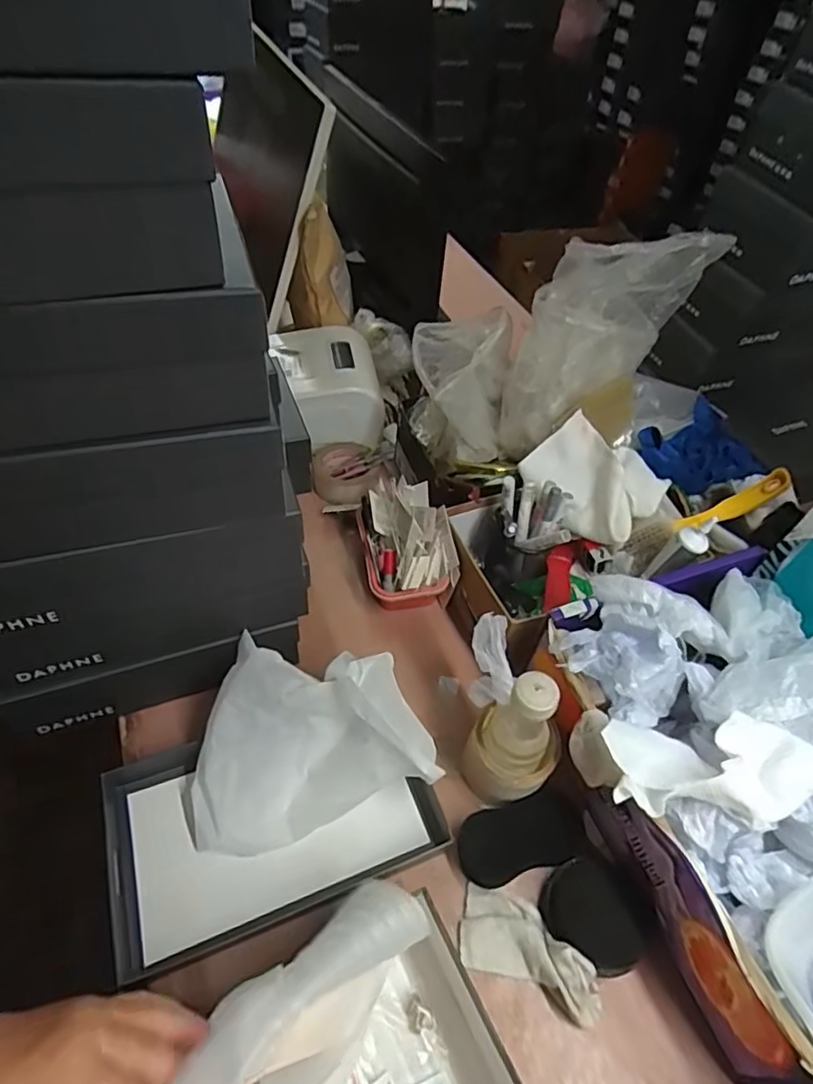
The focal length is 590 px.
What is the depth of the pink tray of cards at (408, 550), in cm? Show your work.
Endpoints: (401, 476), (401, 608)
True size: about 17.4 cm
Size in the image = 608 - 476 = 132 px
Distance = focal length * true size / size in the image = 590 * 17.4 / 132 = 77.8 cm
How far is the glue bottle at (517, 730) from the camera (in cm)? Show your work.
Endpoints: (522, 673), (521, 798)
True size: about 12.1 cm
Size in the image = sqrt((522 - 521)^2 + (798 - 673)^2) = 125 px
Distance = focal length * true size / size in the image = 590 * 12.1 / 125 = 57.1 cm
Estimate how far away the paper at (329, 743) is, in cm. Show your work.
Endpoints: (194, 773), (443, 773)
True size: about 24.6 cm
Size in the image = 443 - 194 = 249 px
Distance = focal length * true size / size in the image = 590 * 24.6 / 249 = 58.3 cm
